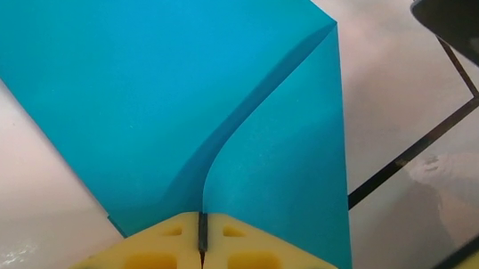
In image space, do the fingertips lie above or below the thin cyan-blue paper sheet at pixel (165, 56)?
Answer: Below.
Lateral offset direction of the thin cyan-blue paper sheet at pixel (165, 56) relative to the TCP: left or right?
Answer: Left.
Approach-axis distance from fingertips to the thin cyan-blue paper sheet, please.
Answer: Approx. 3.2 cm.
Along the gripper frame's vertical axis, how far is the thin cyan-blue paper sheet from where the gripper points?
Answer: Up by 3.8 cm.
